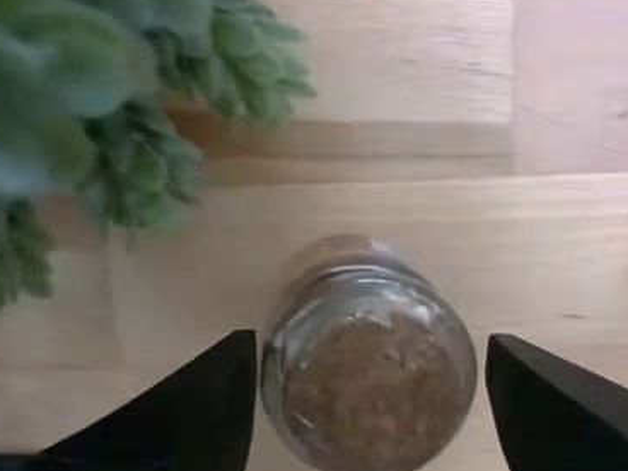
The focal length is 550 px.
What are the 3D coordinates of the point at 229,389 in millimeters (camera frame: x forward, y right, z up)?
(82, -13, -23)

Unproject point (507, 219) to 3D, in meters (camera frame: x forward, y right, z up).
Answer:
(0.152, 0.053, 0.004)

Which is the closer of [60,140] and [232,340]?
[60,140]

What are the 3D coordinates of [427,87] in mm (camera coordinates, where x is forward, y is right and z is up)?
(148, 30, 39)

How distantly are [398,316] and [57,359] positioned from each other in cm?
11.3

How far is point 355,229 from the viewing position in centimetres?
15.2

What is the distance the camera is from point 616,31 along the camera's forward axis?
0.478 feet

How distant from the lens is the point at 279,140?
0.490ft

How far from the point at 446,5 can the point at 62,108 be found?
0.365ft

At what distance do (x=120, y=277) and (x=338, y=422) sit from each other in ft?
0.290

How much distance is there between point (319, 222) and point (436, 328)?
66 millimetres

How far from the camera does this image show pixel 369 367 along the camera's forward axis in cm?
8.9

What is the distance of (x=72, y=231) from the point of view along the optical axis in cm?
15.2

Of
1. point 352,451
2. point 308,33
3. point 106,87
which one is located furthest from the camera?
point 308,33

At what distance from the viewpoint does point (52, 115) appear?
2.56 inches

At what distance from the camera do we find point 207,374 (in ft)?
0.270

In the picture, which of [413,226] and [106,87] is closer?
[106,87]

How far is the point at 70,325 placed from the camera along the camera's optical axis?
0.155 meters

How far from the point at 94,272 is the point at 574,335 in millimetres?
137

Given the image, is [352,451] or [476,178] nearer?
[352,451]

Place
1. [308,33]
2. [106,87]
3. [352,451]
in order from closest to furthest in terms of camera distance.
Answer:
[106,87]
[352,451]
[308,33]

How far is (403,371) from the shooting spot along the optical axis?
89mm

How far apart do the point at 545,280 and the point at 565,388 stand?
0.082 m
